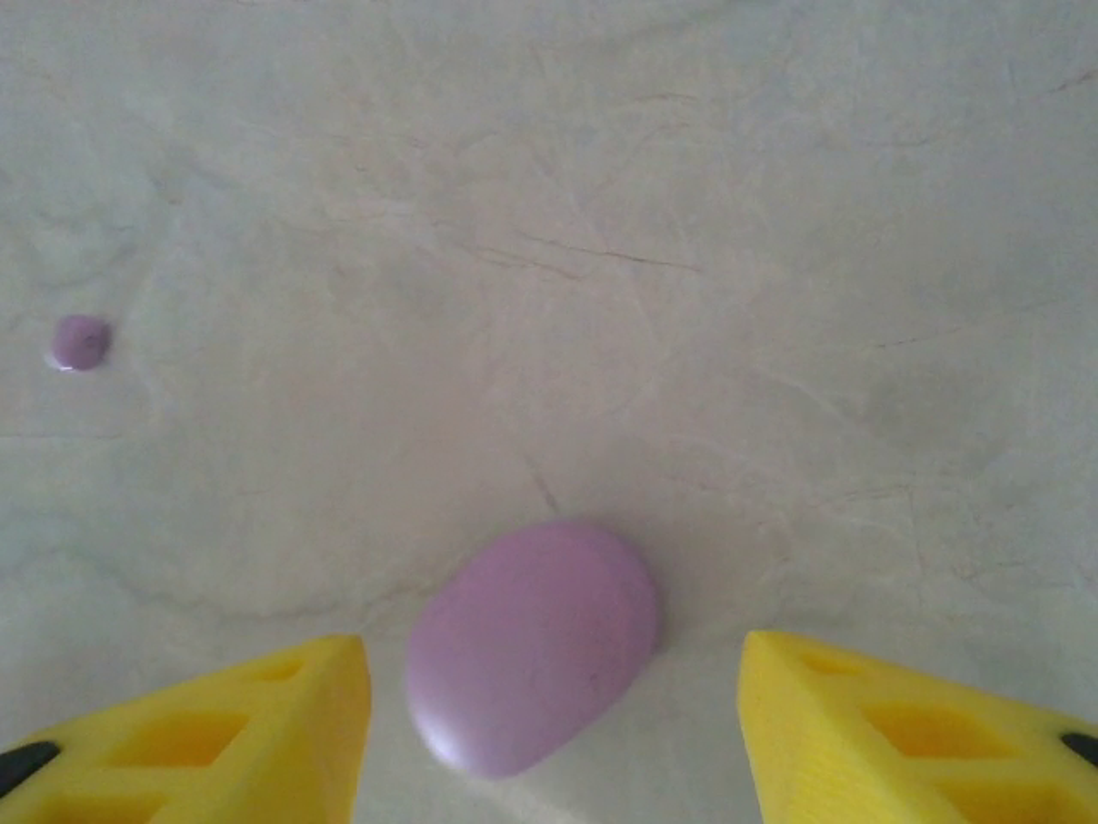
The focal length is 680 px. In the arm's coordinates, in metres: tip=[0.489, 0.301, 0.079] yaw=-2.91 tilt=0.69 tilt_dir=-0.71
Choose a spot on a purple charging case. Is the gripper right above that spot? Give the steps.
Purple charging case: at (536, 644)
Spot straight below the gripper: (641, 614)
Offset right in the image ≈ -0.021 m
Offset up in the image ≈ -0.007 m
Image right, in the arm's axes = (cos(yaw), sin(yaw)) = (cos(-2.91), sin(-2.91)) = (-0.973, -0.230)
Image up, in the arm's axes = (-sin(yaw), cos(yaw)) = (0.230, -0.973)
Move = offset right × image right + offset up × image up = -0.021 × (-0.973, -0.230) + (-0.007) × (0.230, -0.973) = (0.019, 0.012) m
Goal = tip + move = (0.489, 0.301) + (0.019, 0.012) = (0.508, 0.313) m
Length of the move = √(0.019² + 0.012²) = 0.022 m
Lined up (within 0.02 m)? 0.022 ≥ 0.02, so no
